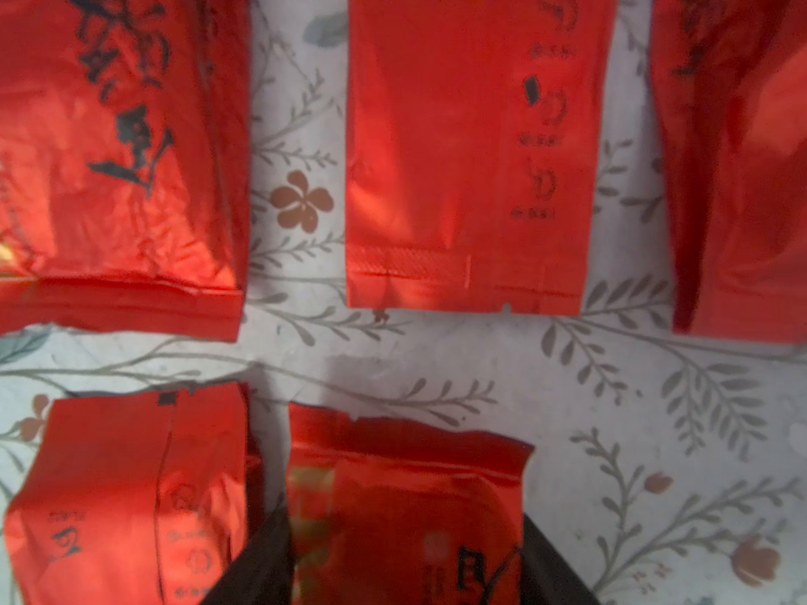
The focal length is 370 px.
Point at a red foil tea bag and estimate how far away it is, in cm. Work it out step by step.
Pixel: (126, 516)
Opposite edges: (5, 541), (247, 517)
Size in the image = √((247 − 5)² + (541 − 517)²) = 243 px
Actual size ≈ 5.4 cm
Distance from the camera = focal length × actual size ÷ size in the image = 370 × 5.4 ÷ 243 = 8.2 cm
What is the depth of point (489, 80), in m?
0.07
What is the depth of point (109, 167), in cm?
7.1
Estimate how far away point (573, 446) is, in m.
0.10
